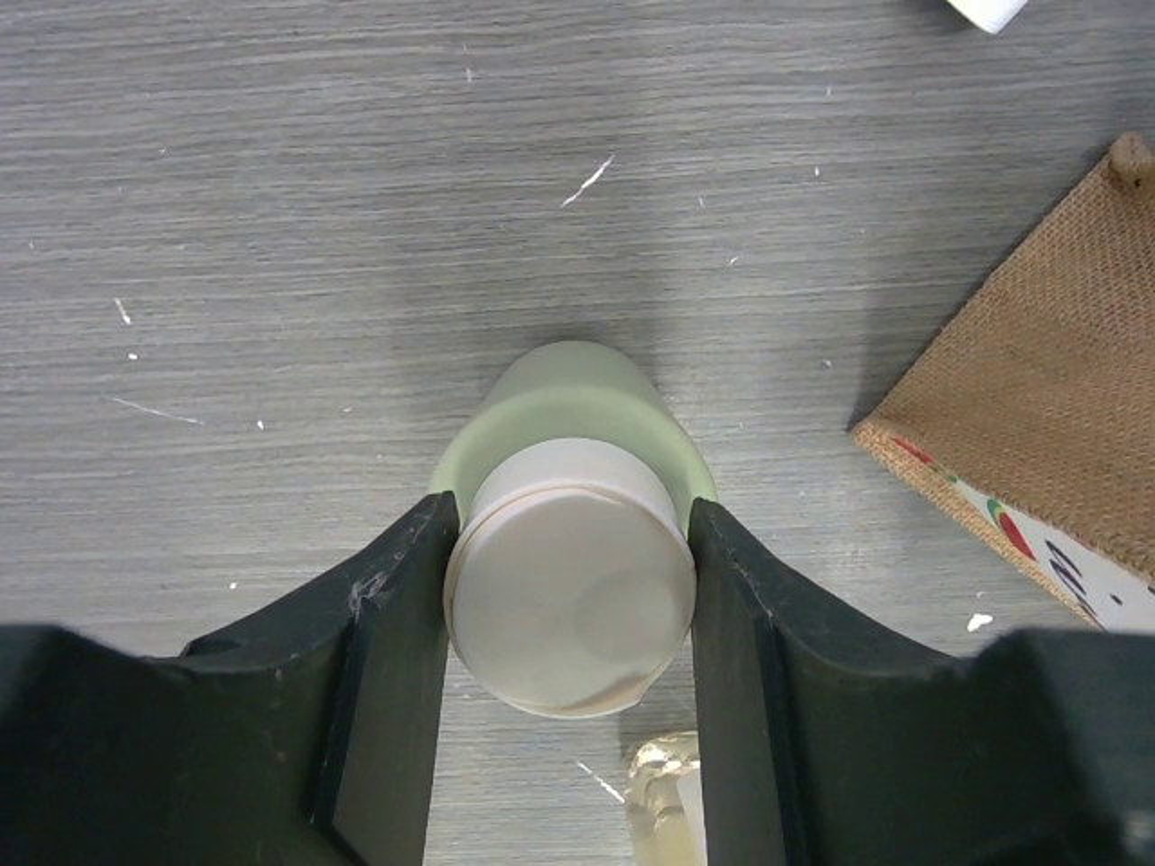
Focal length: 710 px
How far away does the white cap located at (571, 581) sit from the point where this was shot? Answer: 0.126 m
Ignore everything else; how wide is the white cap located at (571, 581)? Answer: 0.045 m
